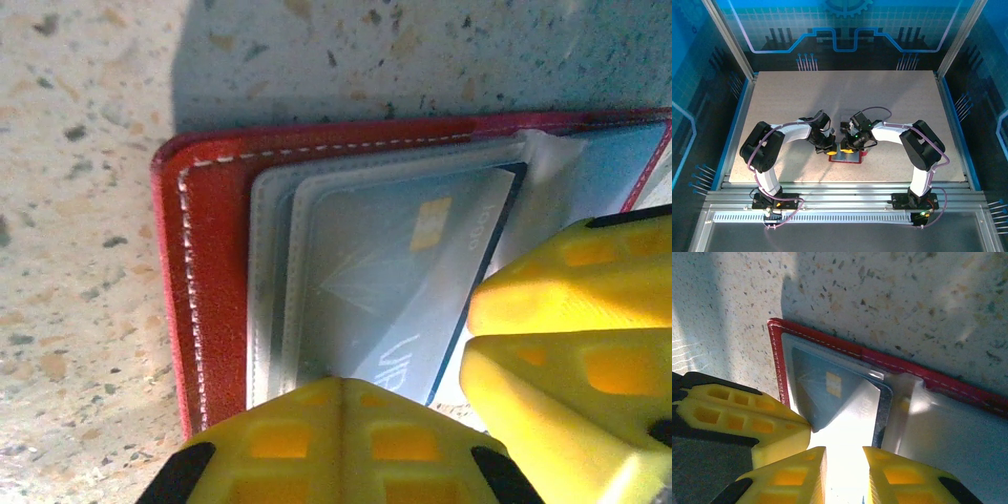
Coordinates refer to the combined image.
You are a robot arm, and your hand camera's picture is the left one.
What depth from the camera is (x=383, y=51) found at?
64mm

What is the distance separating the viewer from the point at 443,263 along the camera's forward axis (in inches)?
3.62

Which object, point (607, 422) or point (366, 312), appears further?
point (366, 312)

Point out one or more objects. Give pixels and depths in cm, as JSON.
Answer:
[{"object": "card holder", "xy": [214, 315], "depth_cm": 6.6}, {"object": "credit card", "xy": [389, 283], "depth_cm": 8.4}]

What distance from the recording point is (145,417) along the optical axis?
0.08m

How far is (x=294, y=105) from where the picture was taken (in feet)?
0.20

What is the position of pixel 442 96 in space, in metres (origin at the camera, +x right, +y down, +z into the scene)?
(0.020, -0.029, 0.076)

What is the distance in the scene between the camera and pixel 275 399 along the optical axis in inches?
3.10

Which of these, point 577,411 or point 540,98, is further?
point 540,98

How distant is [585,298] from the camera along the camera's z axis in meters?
0.09

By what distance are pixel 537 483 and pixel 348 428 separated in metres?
0.04

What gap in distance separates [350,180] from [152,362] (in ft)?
0.16

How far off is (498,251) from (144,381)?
8.6 cm

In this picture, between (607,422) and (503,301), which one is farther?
(503,301)

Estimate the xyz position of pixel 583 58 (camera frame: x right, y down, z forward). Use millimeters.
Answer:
(57, -45, 93)

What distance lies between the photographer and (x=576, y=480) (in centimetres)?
6.8

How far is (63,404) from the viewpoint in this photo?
0.07 m

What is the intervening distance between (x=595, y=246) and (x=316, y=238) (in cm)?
7.4
